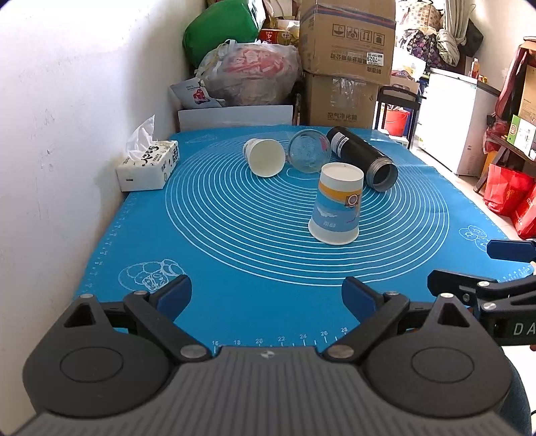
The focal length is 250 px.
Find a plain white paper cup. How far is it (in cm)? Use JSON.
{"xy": [264, 158], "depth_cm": 43.1}
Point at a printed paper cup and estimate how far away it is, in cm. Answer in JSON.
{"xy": [337, 203], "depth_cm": 27.7}
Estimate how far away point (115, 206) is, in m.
0.383
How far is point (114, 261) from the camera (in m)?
0.270
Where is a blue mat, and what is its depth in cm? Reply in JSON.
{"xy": [235, 241], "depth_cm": 30.9}
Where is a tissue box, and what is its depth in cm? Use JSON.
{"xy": [147, 164], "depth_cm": 38.6}
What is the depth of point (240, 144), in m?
0.597
